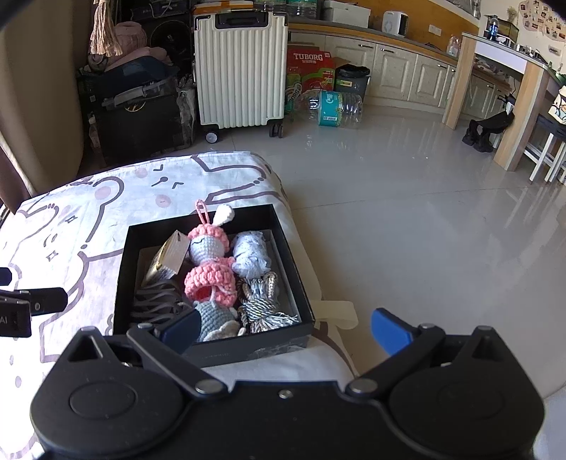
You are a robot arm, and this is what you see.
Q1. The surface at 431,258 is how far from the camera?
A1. 24.5 inches

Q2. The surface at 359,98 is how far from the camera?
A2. 43.4 inches

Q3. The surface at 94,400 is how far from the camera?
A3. 1.6 inches

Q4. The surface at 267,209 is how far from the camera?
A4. 13.7 inches

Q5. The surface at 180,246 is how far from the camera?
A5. 11.4 inches

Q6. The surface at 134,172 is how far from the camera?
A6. 19.9 inches

